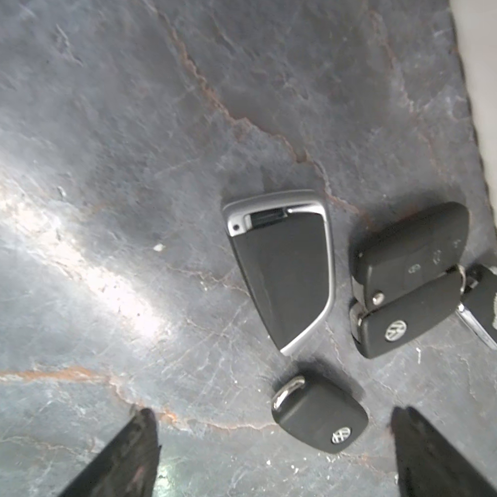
Give me the width of the car key at (319, 414), please. (Unit: mm) Roughly is fine. Answer: 35
